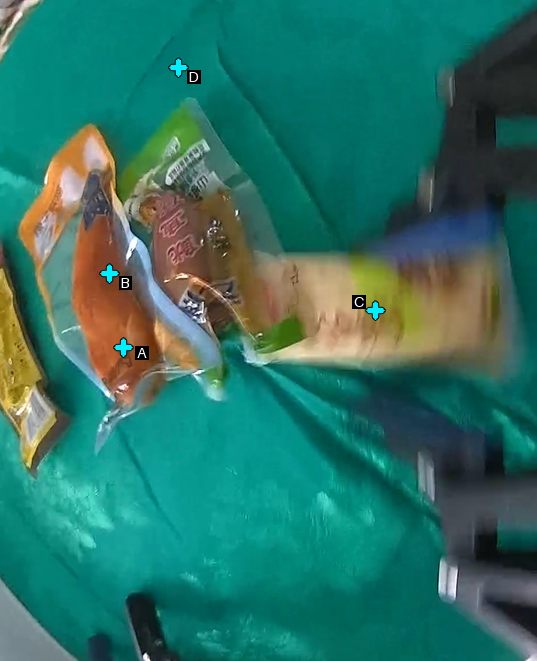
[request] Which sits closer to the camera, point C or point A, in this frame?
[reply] point C
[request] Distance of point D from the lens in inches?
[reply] 6.1
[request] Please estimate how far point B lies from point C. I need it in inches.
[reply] 4.5
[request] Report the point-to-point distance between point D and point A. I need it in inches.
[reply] 6.1
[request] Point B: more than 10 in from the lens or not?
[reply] Nope.
